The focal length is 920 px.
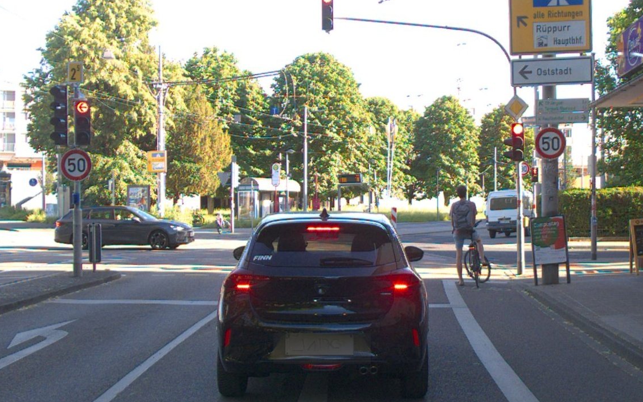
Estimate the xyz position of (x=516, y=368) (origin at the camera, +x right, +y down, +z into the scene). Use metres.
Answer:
(1.85, 1.51, 8.64)

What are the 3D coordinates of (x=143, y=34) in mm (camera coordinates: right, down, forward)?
(-11629, -10410, 60933)

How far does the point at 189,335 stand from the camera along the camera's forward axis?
10.8m

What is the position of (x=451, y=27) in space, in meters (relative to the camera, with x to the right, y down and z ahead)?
(2.93, -3.74, 20.64)

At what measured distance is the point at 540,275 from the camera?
64.9 ft

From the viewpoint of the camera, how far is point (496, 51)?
57.9 ft

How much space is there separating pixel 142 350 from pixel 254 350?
3.12 metres

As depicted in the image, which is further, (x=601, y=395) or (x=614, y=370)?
(x=614, y=370)

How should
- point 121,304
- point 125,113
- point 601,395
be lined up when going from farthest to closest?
point 125,113
point 121,304
point 601,395

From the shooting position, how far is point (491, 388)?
25.5ft

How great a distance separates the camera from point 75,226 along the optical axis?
31106mm

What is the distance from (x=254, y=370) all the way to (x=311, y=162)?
6900cm

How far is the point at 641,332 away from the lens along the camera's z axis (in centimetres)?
994

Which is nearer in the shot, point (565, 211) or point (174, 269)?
point (174, 269)

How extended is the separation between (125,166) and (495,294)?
46939 mm

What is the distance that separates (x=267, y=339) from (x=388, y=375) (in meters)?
1.05

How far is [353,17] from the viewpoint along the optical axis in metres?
20.9

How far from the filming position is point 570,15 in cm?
1730

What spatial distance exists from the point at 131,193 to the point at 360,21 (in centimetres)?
3788

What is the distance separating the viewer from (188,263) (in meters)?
23.5

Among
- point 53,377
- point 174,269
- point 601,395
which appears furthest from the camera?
point 174,269

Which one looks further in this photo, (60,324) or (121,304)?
(121,304)

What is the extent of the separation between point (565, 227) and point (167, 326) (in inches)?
1088
